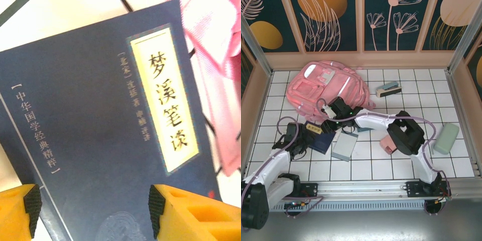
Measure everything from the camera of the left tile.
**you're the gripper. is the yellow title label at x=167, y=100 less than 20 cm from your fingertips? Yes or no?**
yes

